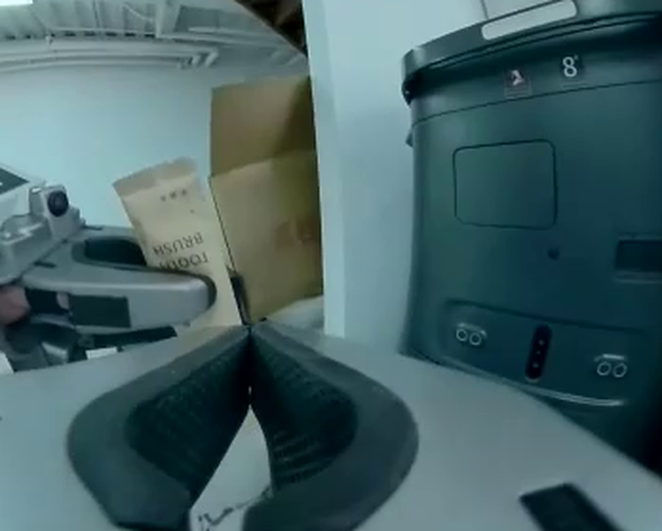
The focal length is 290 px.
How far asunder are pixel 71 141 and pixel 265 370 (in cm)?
382.7

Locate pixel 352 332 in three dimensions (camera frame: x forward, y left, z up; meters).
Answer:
(0.816, -0.061, -0.180)

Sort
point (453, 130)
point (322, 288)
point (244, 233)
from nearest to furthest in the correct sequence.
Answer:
point (453, 130), point (244, 233), point (322, 288)

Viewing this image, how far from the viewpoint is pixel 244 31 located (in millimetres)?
2441

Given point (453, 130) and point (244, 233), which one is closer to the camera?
point (453, 130)

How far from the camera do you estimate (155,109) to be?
2.654 metres

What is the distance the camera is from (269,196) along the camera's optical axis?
836 millimetres

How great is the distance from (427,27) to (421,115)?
1.994 feet

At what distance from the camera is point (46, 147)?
2025mm

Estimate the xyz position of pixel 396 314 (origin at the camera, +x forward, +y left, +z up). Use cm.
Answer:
(89.8, -19.5, -14.9)

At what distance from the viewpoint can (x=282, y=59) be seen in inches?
128.50

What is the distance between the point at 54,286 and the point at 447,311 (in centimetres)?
57.0

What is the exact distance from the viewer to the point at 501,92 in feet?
1.237

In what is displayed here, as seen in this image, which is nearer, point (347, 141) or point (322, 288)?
point (347, 141)

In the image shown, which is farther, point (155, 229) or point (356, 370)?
point (155, 229)

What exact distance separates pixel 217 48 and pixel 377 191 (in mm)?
3336

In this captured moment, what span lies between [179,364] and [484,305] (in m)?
0.515

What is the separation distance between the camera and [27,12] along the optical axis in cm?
98.4

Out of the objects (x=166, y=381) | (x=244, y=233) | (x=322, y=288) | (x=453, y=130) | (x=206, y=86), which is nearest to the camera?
(x=166, y=381)

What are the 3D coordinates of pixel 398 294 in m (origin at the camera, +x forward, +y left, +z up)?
(0.882, -0.197, -0.086)

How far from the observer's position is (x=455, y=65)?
40.7 cm

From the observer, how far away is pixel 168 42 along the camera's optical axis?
7.357ft

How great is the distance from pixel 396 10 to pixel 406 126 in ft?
1.279
